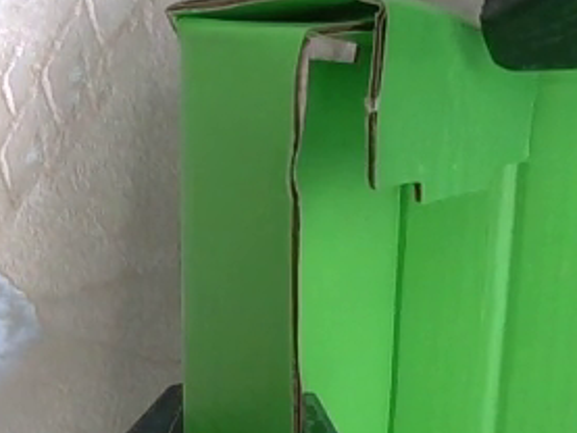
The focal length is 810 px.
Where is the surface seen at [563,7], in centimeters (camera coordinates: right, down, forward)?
(3.4, -2.6, 10.2)

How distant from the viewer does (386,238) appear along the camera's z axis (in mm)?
170

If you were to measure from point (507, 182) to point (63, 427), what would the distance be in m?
0.101

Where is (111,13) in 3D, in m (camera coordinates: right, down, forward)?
(-0.032, -0.037, 0.151)

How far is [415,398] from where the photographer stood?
17.6 cm

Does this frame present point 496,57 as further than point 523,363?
No

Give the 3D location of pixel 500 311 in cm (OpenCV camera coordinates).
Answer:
(4.4, 2.0, 16.7)

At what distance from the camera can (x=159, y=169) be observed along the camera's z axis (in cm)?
15.7

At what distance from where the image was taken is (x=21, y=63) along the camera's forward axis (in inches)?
5.77

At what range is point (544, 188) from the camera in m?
0.162

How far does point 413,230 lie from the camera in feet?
0.568

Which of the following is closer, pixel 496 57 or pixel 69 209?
pixel 496 57

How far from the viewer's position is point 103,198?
0.508ft

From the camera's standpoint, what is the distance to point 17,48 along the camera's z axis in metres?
0.146

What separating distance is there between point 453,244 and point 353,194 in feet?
0.093

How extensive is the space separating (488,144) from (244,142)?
0.059 metres

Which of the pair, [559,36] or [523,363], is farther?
[523,363]

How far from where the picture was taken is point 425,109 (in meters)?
0.112

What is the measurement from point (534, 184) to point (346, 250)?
4.1cm

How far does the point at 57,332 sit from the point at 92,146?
36 mm
